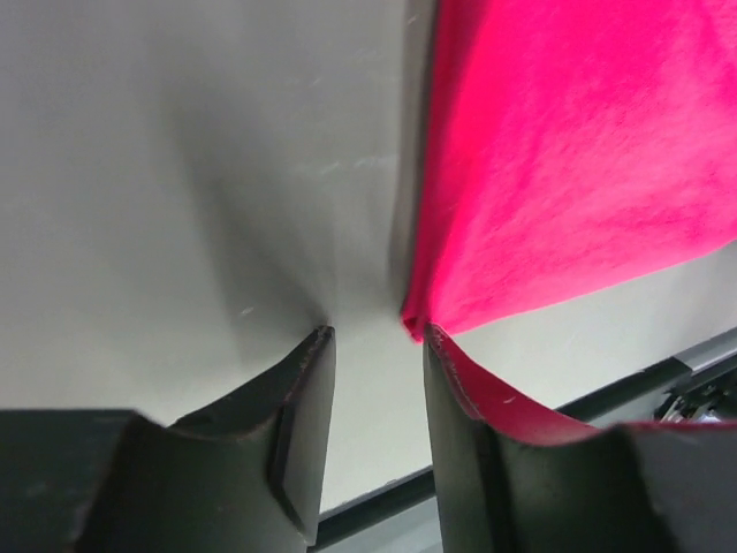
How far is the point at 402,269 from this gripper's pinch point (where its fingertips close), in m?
0.023

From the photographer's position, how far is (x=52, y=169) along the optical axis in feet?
0.291

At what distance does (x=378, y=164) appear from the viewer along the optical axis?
0.122 metres

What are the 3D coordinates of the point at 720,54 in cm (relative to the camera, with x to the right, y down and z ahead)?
(11.3, -7.2, 14.5)

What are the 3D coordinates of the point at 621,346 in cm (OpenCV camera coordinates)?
(15.5, 4.3, 28.0)

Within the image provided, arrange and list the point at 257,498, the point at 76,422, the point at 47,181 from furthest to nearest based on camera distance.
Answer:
the point at 47,181 > the point at 257,498 > the point at 76,422

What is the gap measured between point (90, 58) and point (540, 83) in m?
0.105

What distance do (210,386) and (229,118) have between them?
8.4 cm

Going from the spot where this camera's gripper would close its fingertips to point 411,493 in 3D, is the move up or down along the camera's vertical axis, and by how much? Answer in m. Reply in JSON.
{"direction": "down", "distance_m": 0.115}

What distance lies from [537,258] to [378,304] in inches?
2.50

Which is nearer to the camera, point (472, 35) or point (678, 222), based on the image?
point (472, 35)

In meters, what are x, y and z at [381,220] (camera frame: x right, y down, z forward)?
(0.002, -0.017, 0.134)

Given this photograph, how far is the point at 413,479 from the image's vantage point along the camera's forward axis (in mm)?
279

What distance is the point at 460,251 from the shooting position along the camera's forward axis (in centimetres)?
14.6

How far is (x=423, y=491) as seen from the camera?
279 millimetres

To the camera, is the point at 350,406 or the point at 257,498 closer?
the point at 257,498

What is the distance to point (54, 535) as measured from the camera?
0.096 feet

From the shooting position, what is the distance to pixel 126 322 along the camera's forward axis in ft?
0.377

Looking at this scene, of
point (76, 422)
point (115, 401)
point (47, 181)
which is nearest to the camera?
point (76, 422)

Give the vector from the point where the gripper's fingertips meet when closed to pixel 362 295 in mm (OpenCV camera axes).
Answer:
(-5, -13, -1)

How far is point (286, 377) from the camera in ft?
0.320

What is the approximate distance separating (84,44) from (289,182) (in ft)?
0.160

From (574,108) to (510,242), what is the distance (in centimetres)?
4.6

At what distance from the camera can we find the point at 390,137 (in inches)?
4.69

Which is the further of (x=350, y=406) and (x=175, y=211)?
(x=350, y=406)

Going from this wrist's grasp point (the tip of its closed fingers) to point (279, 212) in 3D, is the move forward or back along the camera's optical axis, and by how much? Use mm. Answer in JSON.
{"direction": "back", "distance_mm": 32}

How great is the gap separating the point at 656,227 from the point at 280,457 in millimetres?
187
